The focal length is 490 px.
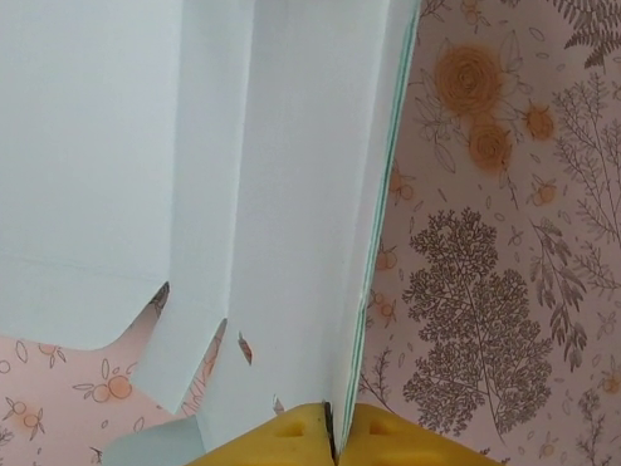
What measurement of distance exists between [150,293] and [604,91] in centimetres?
30.8

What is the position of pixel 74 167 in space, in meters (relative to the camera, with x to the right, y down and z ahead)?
(-0.103, -0.029, 0.218)

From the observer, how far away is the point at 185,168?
0.696ft

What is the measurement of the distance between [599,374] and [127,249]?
0.317m

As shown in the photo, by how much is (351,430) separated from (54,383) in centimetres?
23.3

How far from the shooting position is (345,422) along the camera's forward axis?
0.255 ft

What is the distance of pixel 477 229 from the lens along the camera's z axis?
0.998 feet

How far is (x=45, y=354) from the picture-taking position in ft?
0.842

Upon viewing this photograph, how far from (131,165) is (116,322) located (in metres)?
0.073

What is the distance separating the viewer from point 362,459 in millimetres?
69

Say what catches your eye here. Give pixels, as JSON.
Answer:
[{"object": "paper box", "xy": [288, 156]}]

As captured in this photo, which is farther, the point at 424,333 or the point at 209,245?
the point at 424,333

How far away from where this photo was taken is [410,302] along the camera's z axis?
29.8 cm

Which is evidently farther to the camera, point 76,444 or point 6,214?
point 76,444

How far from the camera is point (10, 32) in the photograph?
8.12 inches

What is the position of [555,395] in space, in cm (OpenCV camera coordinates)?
(16.7, 11.1, 32.5)

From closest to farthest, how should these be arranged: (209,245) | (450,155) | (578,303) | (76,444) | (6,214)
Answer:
(209,245) < (6,214) < (76,444) < (450,155) < (578,303)

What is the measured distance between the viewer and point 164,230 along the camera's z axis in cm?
22.3
